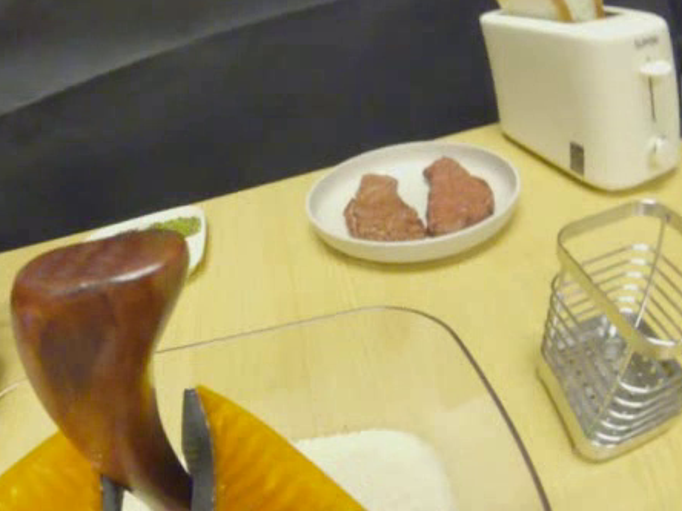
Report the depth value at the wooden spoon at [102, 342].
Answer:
7.4 centimeters
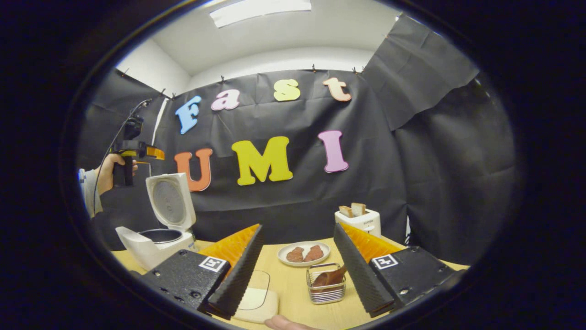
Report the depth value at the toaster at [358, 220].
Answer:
41.7 centimeters
